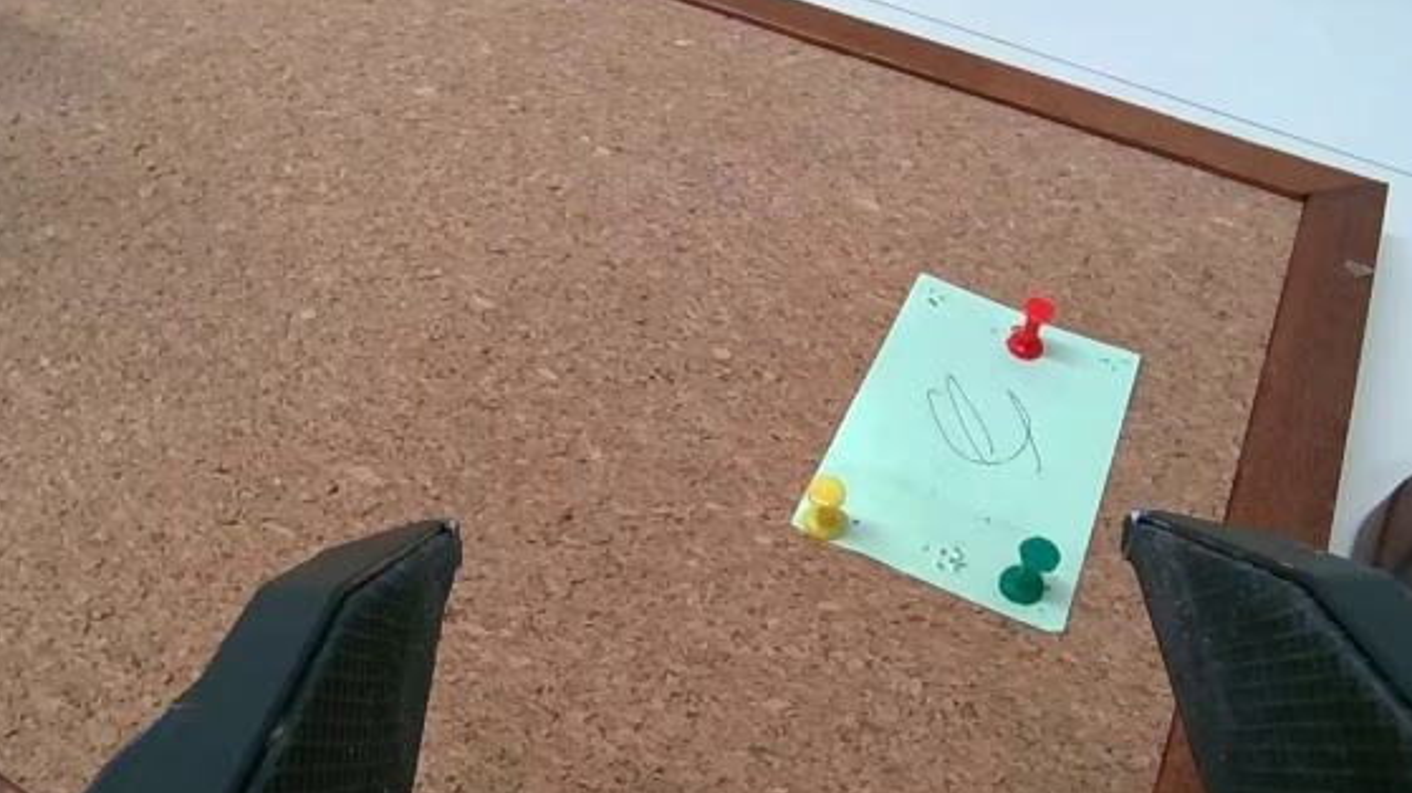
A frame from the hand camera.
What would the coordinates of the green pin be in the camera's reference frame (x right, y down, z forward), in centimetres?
(5.7, 2.1, 17.1)
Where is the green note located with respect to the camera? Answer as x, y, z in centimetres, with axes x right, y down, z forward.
(5.4, -0.1, 19.4)
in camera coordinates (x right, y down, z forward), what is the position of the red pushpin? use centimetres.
(7.0, -2.6, 21.2)
